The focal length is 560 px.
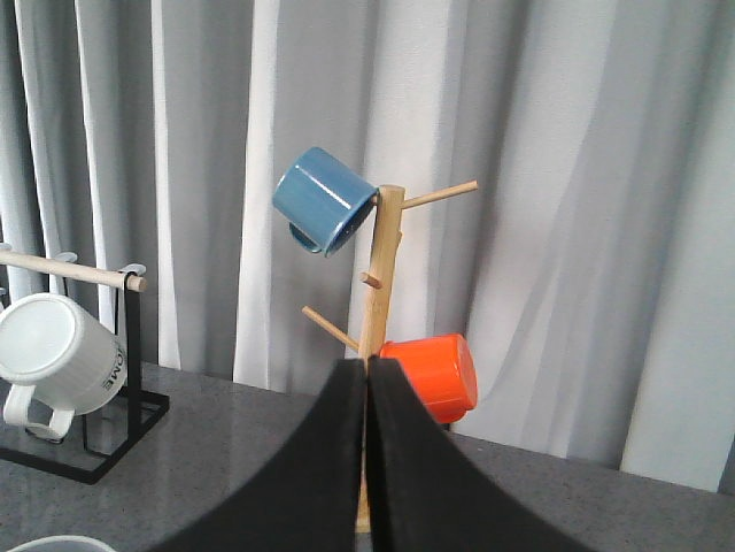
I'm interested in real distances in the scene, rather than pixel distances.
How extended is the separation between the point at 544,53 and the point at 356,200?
0.717 feet

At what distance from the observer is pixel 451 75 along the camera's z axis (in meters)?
0.52

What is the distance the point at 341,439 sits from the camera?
81 millimetres

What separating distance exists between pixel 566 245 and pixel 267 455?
35.9 centimetres

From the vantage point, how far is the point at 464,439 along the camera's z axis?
0.63 m

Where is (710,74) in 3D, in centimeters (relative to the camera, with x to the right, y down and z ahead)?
(30.5, -16.5, 50.1)

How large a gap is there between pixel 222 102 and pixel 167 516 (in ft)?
1.37

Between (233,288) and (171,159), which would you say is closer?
(171,159)

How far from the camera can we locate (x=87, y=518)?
473mm

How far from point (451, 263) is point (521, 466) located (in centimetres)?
22.4

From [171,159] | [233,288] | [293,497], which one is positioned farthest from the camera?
[233,288]

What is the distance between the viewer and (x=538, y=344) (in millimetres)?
579

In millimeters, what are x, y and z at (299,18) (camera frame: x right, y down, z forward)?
(-62, -235, 549)

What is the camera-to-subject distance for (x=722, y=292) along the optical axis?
0.52 m

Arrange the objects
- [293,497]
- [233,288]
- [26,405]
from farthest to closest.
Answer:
[233,288]
[26,405]
[293,497]

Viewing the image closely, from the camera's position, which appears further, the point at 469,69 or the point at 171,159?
the point at 171,159

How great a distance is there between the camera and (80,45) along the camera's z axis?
0.61 meters

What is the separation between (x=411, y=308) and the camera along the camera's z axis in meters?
0.60

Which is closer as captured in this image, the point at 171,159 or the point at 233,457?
the point at 233,457

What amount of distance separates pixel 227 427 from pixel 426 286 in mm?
260

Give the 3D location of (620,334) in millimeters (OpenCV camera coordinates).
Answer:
(267, 74, 592)

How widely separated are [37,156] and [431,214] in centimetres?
47.0

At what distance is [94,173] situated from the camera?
0.66m
